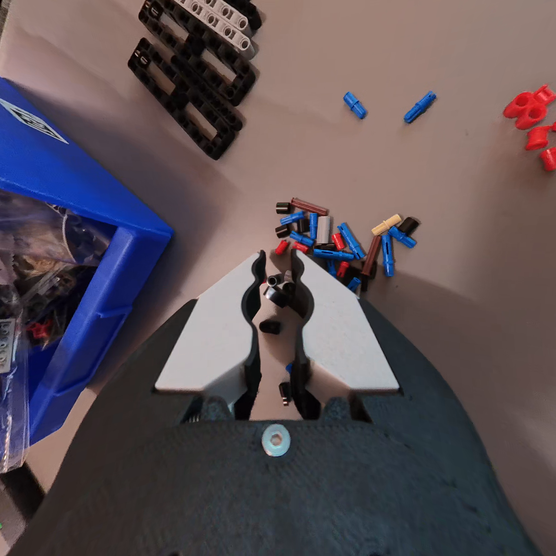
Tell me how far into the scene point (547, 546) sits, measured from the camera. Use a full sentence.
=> Point (547, 546) lies at roughly 4.9 inches from the camera.
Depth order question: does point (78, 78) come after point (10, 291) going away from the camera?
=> Yes.
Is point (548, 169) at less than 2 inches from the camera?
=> No.
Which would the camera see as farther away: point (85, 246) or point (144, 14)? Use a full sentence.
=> Between point (85, 246) and point (144, 14), the one lying at greater depth is point (144, 14).
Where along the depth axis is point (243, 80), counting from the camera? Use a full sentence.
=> The photo places point (243, 80) at a depth of 5.8 inches.
